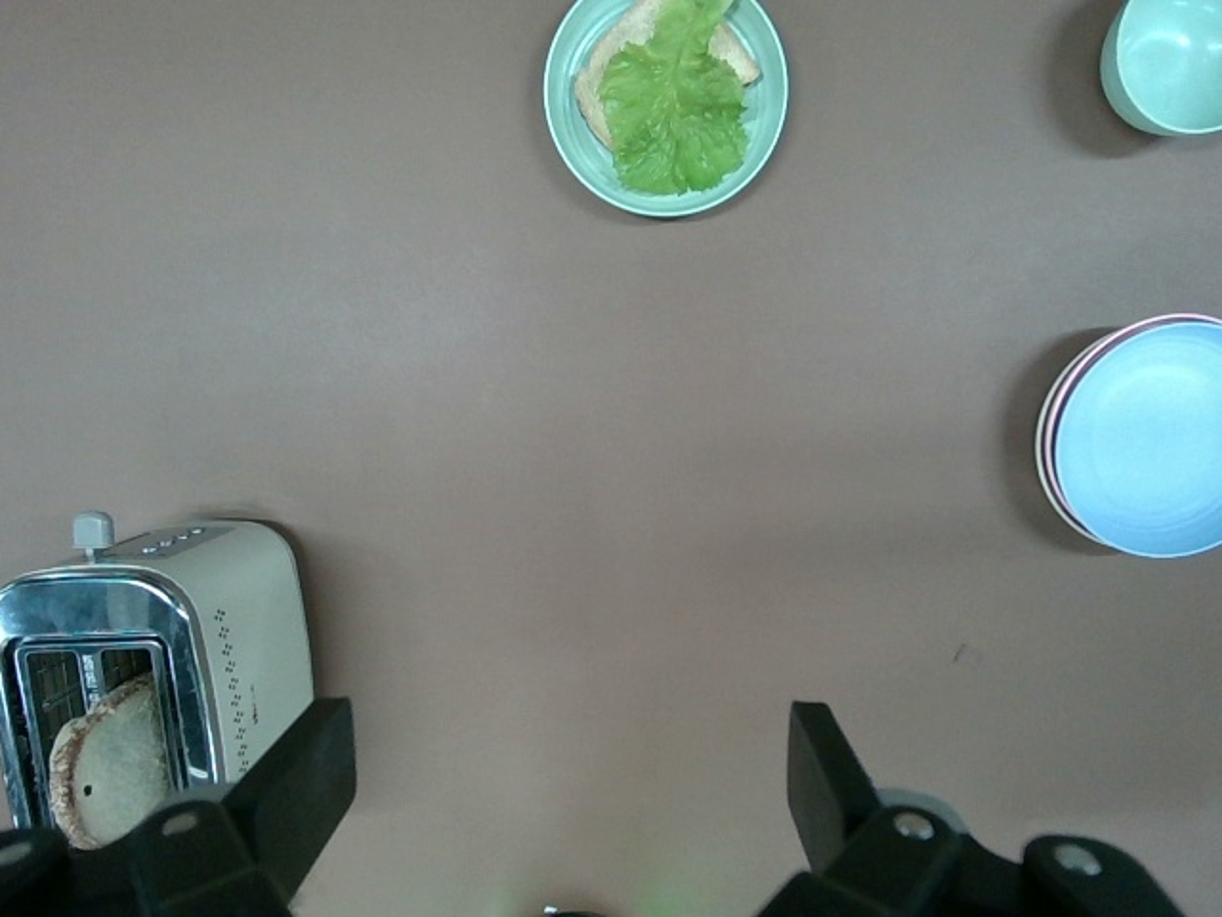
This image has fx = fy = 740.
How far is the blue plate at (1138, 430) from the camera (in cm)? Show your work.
Physical size: about 19.0 cm
Edges: (1137, 335), (1137, 554)
Size in the image = 554 - 335 = 219 px
Depth = focal length * physical size / size in the image = 740 * 19.0 / 219 = 64.2 cm
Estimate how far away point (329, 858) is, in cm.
72.9
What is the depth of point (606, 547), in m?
0.677
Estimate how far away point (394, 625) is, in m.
0.692
